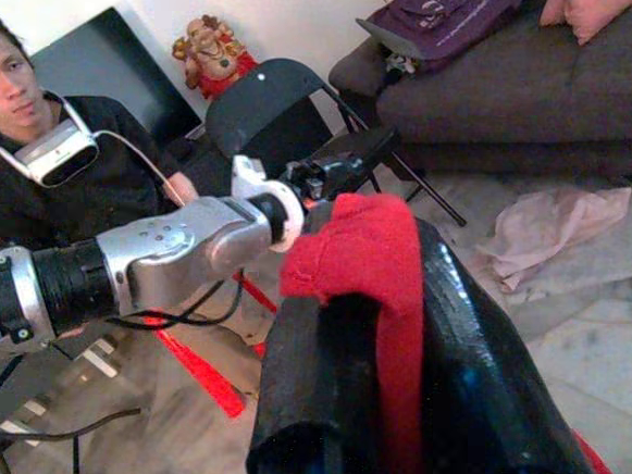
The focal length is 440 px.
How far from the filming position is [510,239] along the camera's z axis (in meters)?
1.112

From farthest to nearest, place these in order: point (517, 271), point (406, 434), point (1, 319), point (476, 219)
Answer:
point (476, 219)
point (517, 271)
point (1, 319)
point (406, 434)

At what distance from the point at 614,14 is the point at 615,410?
0.810 m

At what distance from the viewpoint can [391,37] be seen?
52.01 inches

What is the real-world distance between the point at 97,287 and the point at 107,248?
0.095ft

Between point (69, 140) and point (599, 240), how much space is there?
122.8cm

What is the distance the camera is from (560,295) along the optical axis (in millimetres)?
980

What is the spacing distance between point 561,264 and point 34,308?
1068mm

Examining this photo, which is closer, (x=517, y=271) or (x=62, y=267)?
(x=62, y=267)

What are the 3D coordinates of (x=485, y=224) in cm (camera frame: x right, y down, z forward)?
(49.1, -3.7, 125.1)

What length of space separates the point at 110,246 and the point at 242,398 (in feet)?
3.650

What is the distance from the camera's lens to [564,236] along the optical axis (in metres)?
1.026

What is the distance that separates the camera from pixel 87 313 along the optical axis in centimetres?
30.6

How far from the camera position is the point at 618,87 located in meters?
0.874

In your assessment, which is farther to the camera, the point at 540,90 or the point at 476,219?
the point at 476,219

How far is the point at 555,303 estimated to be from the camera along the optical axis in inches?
38.33

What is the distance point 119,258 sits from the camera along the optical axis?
1.022 feet

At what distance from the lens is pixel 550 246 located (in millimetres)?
1039

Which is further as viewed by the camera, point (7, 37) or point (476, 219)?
point (476, 219)

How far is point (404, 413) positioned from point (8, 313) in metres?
0.296

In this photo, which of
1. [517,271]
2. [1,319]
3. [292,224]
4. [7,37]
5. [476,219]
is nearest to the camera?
[1,319]

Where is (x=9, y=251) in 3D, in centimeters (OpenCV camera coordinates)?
(-20.2, 1.0, 29.5)

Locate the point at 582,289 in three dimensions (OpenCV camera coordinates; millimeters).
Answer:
(594, 117, 959)
